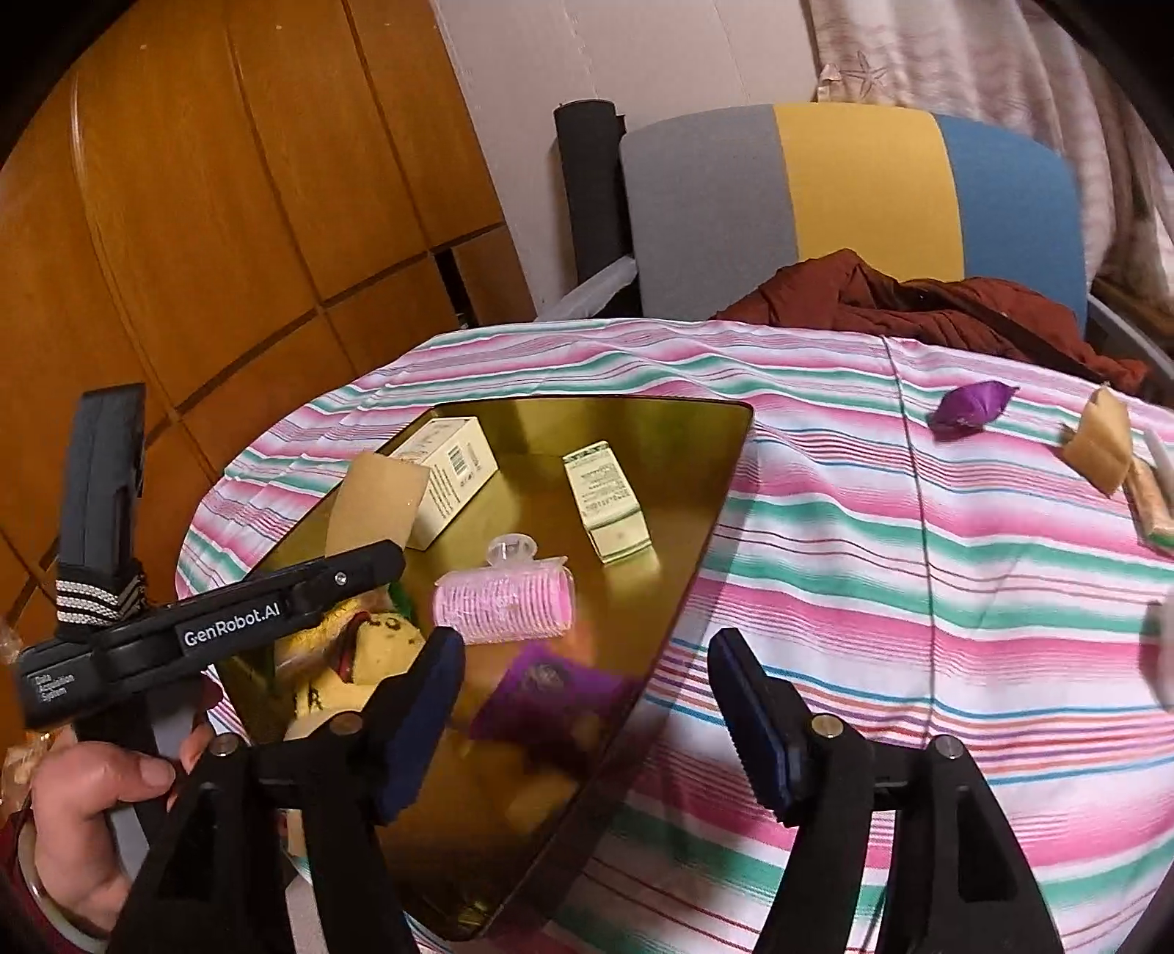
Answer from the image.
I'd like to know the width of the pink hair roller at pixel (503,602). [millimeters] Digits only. 67
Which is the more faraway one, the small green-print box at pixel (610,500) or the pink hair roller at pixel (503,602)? small green-print box
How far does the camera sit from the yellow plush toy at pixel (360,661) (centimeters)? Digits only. 15.9
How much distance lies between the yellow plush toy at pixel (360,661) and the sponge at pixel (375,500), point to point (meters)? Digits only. 0.083
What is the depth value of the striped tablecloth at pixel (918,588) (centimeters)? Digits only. 16.9
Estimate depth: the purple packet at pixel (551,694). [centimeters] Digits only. 19.1
